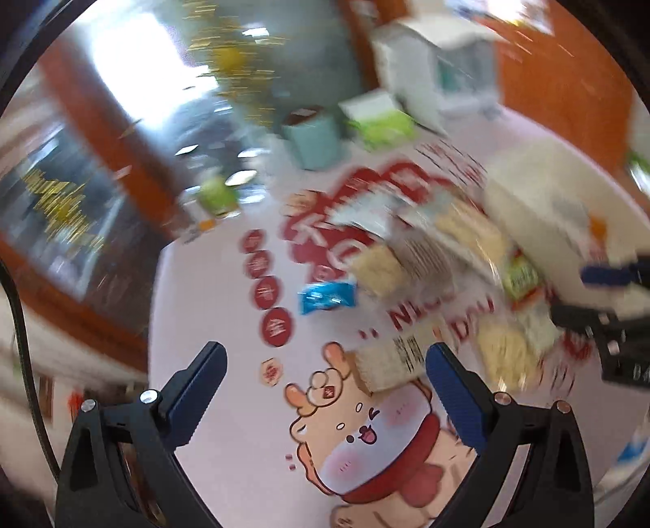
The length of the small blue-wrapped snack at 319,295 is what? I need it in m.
about 0.079 metres
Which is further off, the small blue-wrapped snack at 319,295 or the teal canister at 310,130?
the teal canister
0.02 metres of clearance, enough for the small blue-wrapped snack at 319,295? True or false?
false
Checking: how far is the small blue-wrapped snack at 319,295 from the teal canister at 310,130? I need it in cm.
about 34.8 centimetres
